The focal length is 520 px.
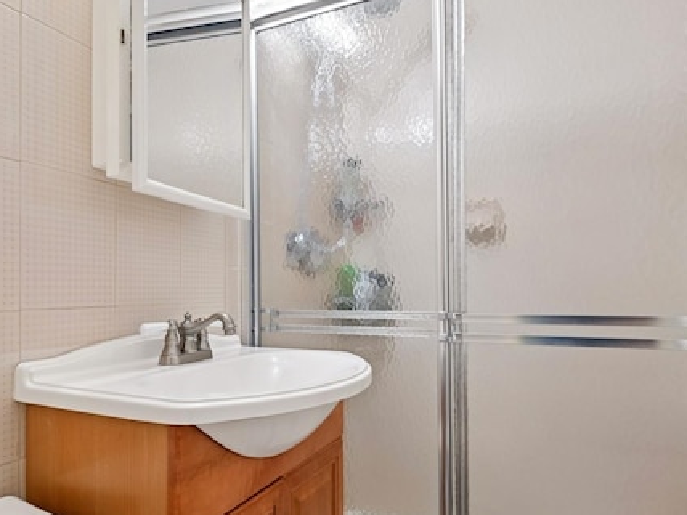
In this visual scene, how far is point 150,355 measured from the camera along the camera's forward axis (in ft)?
3.89

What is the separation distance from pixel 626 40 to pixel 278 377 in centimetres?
117

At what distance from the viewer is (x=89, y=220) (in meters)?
1.08

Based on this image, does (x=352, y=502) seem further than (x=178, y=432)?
Yes

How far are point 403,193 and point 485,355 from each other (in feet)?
1.66

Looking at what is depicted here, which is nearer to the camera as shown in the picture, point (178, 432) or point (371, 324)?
point (178, 432)

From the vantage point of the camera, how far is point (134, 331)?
1.21 meters

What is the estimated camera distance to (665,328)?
1271mm

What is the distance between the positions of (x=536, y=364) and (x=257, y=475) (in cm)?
80

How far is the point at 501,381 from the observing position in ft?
4.60

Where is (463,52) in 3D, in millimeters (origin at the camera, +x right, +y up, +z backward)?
(319, 555, -1468)

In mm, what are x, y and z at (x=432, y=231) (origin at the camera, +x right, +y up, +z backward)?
(245, 70, -1484)

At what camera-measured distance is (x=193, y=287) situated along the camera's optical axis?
57.6 inches

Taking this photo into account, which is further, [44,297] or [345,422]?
[345,422]

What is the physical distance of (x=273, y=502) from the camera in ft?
3.21

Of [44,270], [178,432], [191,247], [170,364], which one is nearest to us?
[178,432]

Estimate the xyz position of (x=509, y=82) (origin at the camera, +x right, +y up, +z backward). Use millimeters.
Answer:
(428, 454, -1419)

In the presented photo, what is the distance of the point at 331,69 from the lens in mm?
1637

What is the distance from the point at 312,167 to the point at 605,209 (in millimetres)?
827

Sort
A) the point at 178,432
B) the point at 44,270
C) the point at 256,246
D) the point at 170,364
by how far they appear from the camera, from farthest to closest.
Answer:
the point at 256,246 → the point at 170,364 → the point at 44,270 → the point at 178,432

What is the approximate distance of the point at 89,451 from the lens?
822 mm

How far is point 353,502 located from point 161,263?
93 cm

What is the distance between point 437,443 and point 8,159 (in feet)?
4.10
